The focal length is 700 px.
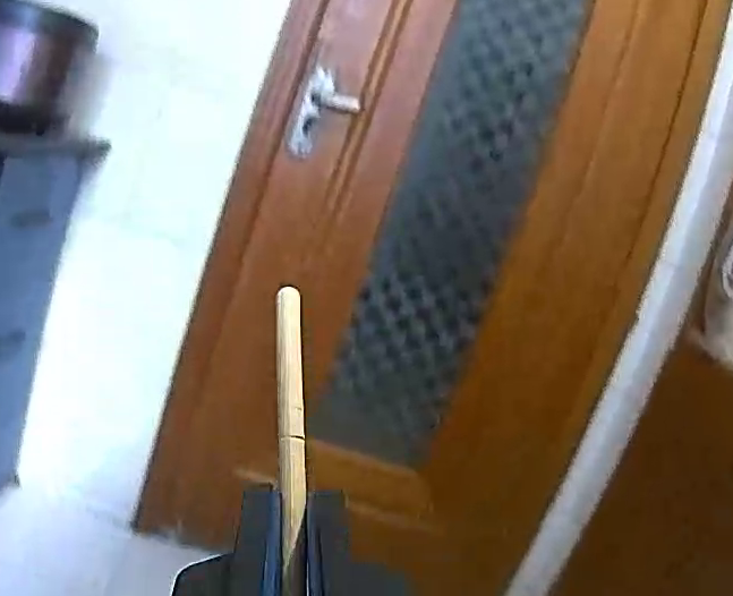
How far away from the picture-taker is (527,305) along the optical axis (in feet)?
4.622

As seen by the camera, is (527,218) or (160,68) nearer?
(160,68)

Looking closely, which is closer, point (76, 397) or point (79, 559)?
point (79, 559)

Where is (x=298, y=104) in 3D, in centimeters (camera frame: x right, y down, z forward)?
(-12.6, -37.0, 130.1)

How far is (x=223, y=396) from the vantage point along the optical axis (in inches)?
55.30

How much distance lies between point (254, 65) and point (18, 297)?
2.039ft

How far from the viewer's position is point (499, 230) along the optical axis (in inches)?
54.53

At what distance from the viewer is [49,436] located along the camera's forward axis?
4.603ft

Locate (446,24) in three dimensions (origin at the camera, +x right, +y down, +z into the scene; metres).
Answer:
(0.164, -0.534, 1.294)

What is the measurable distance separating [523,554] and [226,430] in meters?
0.737

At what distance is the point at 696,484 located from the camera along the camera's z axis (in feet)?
3.496

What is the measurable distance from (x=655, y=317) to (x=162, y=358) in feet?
3.416

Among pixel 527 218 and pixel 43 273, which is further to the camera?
pixel 527 218

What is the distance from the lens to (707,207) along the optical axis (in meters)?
1.339

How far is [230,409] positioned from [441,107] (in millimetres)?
743

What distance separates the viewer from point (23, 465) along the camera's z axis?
55.56 inches

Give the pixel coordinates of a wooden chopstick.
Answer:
(289, 409)

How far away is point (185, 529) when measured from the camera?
4.785 feet
